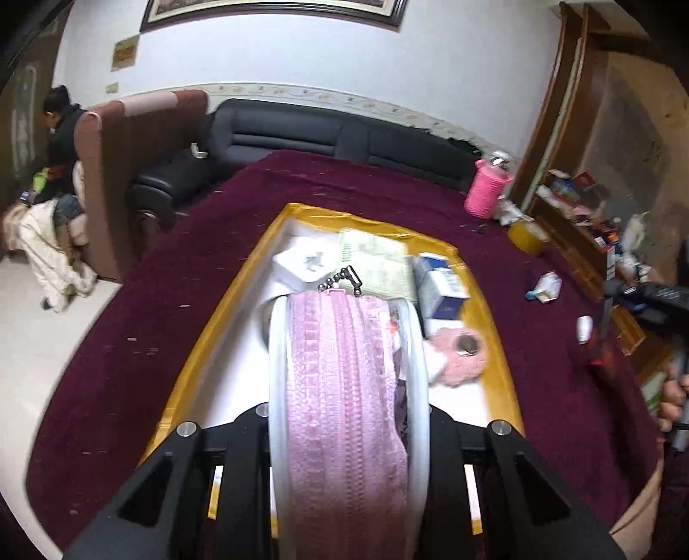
Where in the image can you see the black sofa?
Answer: [301, 133]
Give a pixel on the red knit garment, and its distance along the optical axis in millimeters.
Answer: I don't see a red knit garment.
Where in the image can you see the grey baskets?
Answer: I don't see the grey baskets anywhere in the frame.
What distance separates pixel [360, 422] from pixel [227, 450]? Measure in millimeters.
Answer: about 40 millimetres
Tell me how far into the scene pixel [514, 125] sits, measured from the camera. Measure in millimeters.
Answer: about 1367 millimetres
Point to a green paper, then give the depth in millimeters.
Answer: [374, 258], 251 millimetres
distance camera the pink zipped pouch
Measure in millimeters.
Answer: about 71 millimetres
